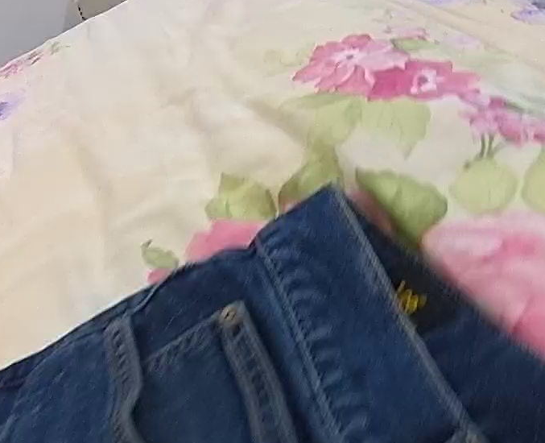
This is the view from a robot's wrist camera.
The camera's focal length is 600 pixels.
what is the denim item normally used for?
wearing on your legs
Depth difference? the spot at (538, 18) vs. the spot at (332, 232). I need it in meters. Answer in JSON.
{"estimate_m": 0.254}
What's the camera depth reading for the spot at (419, 232)? I need it in meters. Answer in JSON.
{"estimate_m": 0.238}
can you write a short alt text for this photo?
a pair of blue jeans lying on a floral bedsheet.
Compared with the spot at (23, 119), is the waistband at (311, 391) farther from the camera? Answer in JSON.
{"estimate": false}
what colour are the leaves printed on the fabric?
light green
